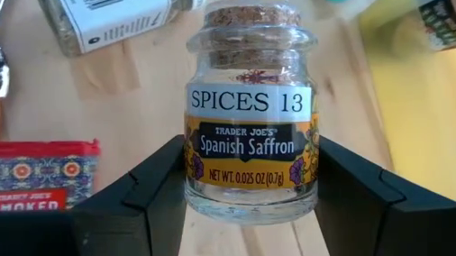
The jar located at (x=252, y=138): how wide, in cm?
I'd put it at 3.7 cm.
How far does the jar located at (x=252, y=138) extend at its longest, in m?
It comes to about 0.058 m.
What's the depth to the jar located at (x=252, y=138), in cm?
7.4 cm, roughly.
